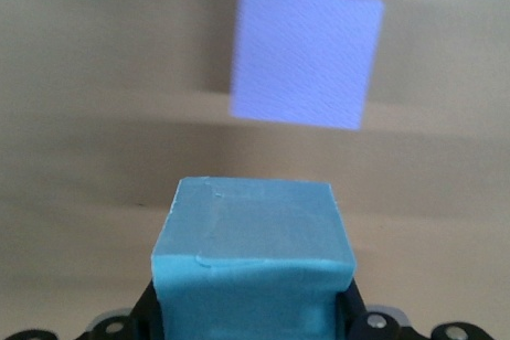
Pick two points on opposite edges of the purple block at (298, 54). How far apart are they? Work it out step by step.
Actual size ~ 6.3 cm
Edges: (233, 47), (373, 64)
Size in pixels = sqrt((373 - 233)**2 + (64 - 47)**2) = 141 px
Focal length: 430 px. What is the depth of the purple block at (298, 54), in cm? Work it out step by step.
Distance = focal length * actual size / size in pixels = 430 * 6.3 / 141 = 19.2 cm
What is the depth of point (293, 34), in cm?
18.7
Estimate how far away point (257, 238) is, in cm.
13.5
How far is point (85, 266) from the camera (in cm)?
31.1
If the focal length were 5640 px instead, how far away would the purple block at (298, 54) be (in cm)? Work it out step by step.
Distance = focal length * actual size / size in pixels = 5640 * 6.3 / 141 = 252.0 cm
